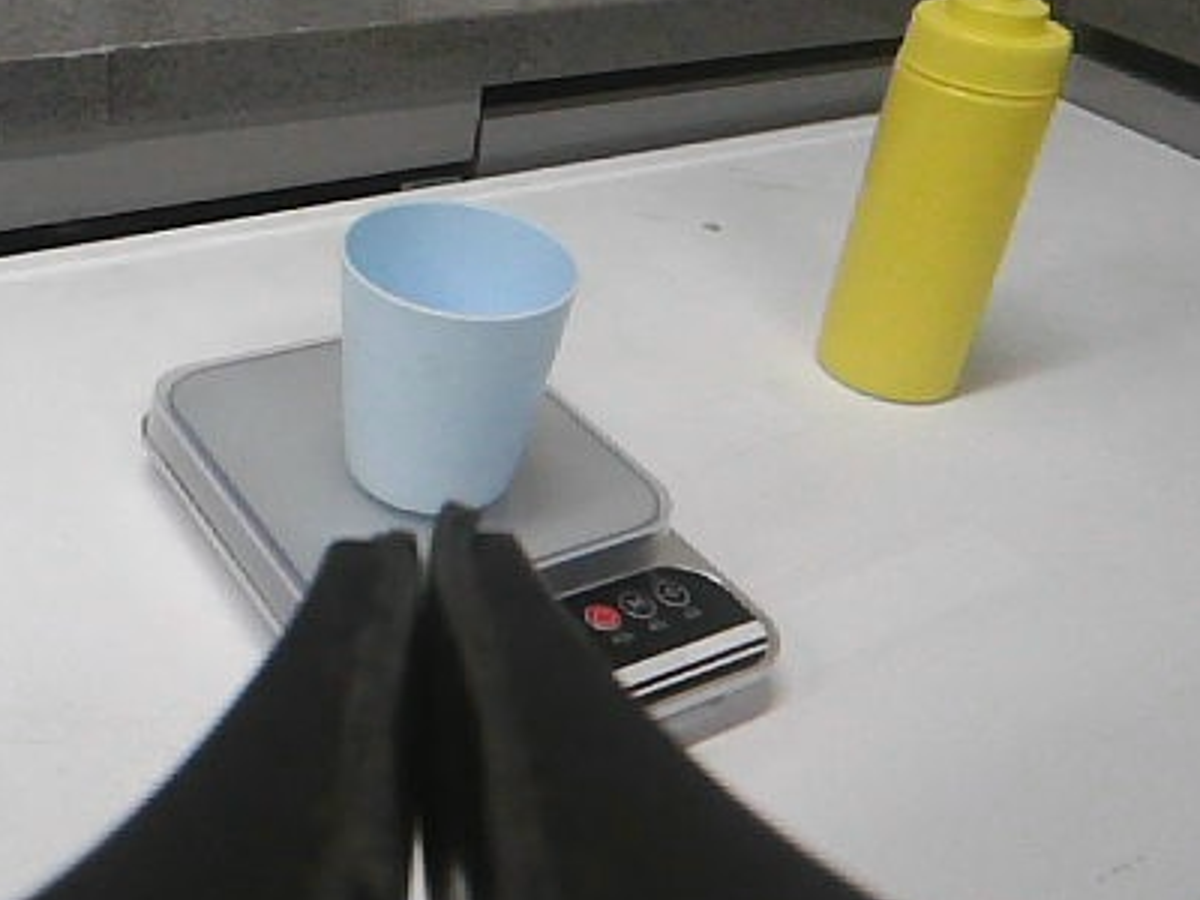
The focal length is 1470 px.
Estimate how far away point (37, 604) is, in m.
0.469
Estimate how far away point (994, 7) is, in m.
0.562
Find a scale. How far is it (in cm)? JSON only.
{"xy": [241, 433], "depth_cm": 50.0}
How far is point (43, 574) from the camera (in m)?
0.481
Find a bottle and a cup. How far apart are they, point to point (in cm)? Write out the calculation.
Bottle: at (988, 52), depth ≈ 55.7 cm
Cup: at (421, 433), depth ≈ 45.0 cm
Offset across the image ≈ 25.2 cm
Depth offset = 55.7 − 45.0 = 10.7 cm
Distance = √(offset across the image² + depth offset²) = √(25.2² + 10.7²) = 27.4 cm
